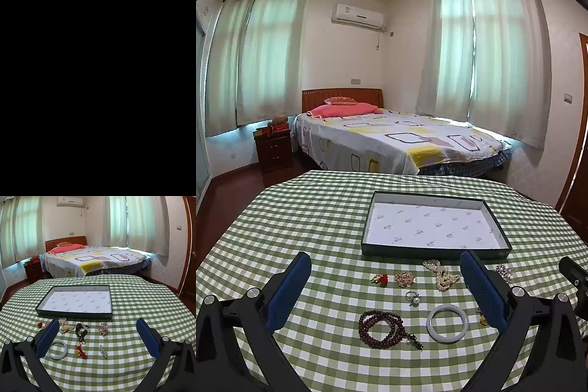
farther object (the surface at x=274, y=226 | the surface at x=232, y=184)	The surface at x=232, y=184
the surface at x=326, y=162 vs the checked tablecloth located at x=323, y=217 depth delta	101 cm
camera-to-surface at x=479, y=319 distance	23 cm
